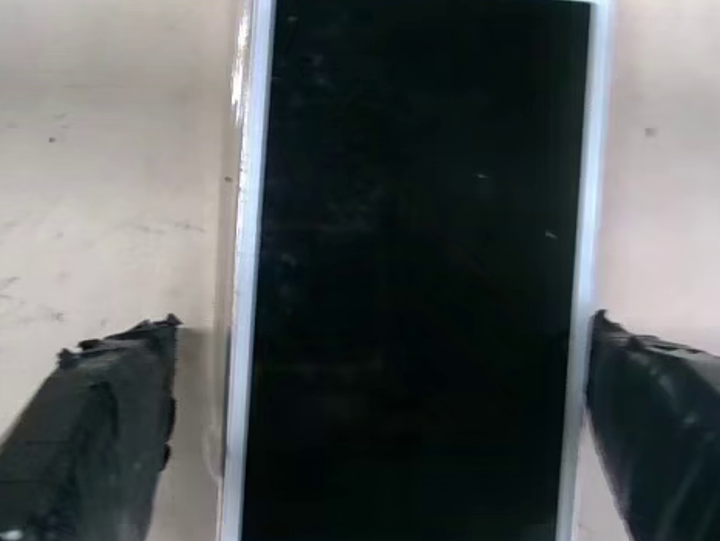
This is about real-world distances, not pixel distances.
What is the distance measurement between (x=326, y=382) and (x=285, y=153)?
0.04 metres

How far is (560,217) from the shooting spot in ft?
0.33

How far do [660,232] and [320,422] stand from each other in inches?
2.68

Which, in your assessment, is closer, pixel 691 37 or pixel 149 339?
pixel 149 339

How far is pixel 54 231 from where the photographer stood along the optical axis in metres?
0.10

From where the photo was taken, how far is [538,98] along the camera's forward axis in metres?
0.10

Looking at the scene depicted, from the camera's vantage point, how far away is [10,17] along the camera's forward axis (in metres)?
0.09

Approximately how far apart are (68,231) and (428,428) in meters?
0.07

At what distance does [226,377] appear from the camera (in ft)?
0.30

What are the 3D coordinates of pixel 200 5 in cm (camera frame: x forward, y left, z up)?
(10.1, 2.6, 4.4)

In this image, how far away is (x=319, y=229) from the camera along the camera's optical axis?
0.09 metres

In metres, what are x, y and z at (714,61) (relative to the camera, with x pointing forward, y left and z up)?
(0.111, -0.061, 0.036)

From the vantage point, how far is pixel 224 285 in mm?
102

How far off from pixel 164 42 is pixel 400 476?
0.261ft

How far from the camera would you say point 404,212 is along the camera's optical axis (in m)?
0.09

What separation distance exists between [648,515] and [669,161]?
6.2 centimetres

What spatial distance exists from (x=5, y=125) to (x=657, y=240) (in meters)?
0.11

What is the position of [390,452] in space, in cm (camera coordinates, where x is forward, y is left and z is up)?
(9.4, -0.5, -2.8)

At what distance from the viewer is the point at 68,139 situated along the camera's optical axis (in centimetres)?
9.6
